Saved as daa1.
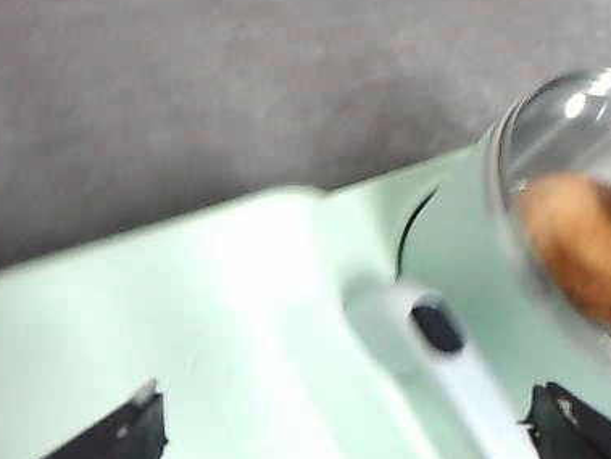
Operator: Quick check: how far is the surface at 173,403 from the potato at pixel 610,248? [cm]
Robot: 17.6 centimeters
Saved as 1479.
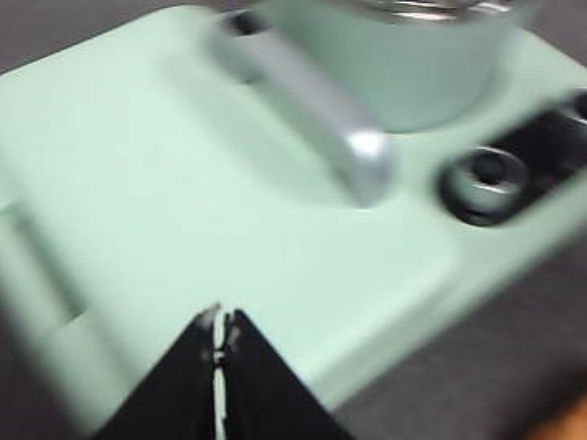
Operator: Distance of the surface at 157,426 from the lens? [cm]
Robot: 8.6 centimeters
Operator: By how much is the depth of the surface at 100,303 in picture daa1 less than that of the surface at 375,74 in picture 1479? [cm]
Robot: 15.1 centimeters
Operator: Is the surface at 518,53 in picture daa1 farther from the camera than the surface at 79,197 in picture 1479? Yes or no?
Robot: Yes
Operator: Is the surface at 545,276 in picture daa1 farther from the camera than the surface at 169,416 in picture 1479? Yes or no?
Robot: Yes
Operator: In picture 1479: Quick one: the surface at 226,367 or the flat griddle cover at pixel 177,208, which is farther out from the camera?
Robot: The flat griddle cover at pixel 177,208
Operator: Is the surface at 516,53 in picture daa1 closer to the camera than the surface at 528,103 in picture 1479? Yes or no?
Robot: No
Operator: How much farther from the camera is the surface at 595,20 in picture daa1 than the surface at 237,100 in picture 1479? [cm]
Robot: 19.7 centimeters
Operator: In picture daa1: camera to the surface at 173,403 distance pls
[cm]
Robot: 25.5 centimeters
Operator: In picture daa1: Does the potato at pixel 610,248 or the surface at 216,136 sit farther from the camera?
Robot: The surface at 216,136
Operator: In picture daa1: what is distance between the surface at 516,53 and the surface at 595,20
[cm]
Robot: 11.1 centimeters
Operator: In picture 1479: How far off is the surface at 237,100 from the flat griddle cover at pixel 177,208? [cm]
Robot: 8.4 centimeters
